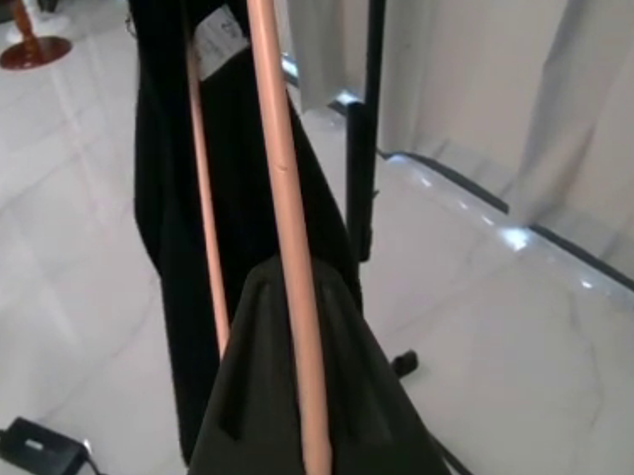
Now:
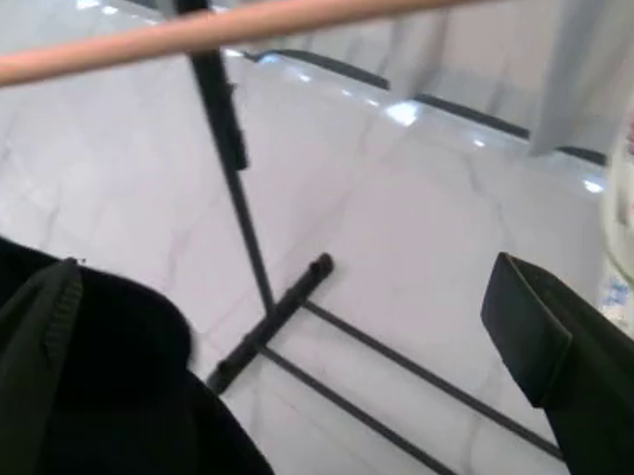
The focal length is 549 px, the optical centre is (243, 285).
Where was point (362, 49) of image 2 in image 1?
[489, 171]
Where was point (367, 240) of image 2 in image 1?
[455, 349]
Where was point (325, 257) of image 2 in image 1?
[411, 355]
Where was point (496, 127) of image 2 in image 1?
[606, 273]
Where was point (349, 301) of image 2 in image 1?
[424, 399]
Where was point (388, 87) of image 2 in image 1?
[506, 210]
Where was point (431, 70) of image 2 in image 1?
[553, 205]
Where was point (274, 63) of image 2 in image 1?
[402, 164]
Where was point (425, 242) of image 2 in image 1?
[512, 365]
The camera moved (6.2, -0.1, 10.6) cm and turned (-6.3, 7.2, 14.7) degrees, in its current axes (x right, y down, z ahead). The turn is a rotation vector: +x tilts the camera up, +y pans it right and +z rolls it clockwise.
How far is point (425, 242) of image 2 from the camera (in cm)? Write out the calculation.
Match in image 1: (512, 365)
Lens distortion: small
Corrected for the turn = (512, 365) rotated by (6.3, -7.2, -14.7) degrees = (434, 244)
Shift in x = 434 - 425 = 9 px, too small to triangulate
Estimated depth ≈ 125.9 cm
